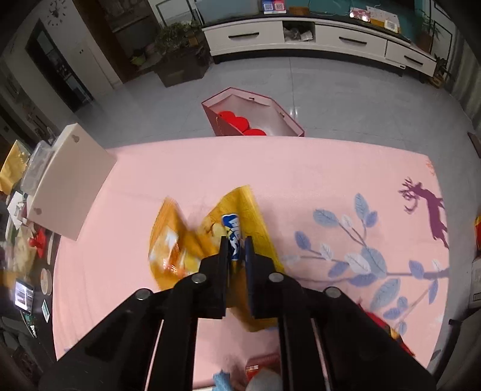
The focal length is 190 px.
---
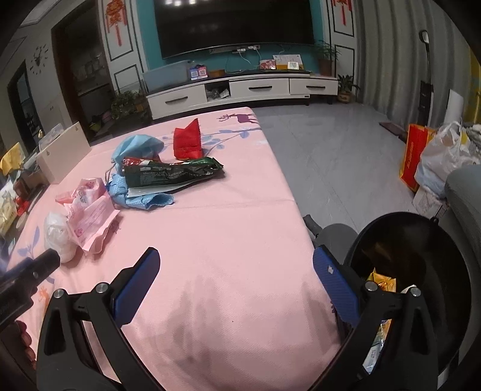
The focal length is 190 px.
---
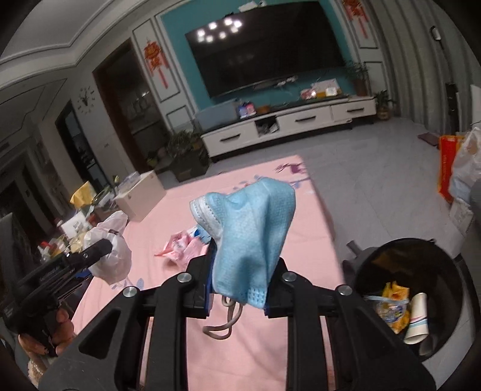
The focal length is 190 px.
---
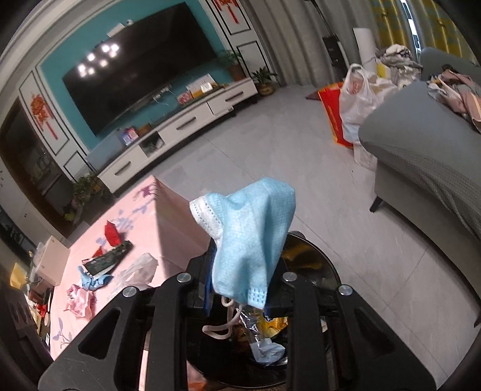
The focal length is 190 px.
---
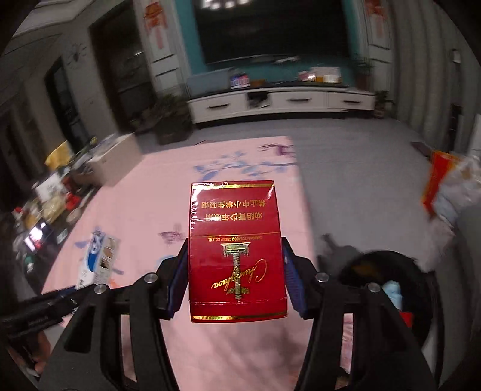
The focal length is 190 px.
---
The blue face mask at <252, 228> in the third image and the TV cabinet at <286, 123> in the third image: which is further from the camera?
TV cabinet
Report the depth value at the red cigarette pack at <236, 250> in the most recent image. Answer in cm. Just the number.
10.2
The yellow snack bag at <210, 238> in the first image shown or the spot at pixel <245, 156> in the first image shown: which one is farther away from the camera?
spot at pixel <245, 156> in the first image shown
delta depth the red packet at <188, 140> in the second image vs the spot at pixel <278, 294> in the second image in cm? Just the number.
15.5
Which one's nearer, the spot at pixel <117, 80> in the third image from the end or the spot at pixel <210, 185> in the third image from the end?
spot at pixel <210, 185> in the third image from the end
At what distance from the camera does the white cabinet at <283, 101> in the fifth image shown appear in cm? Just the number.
165.2
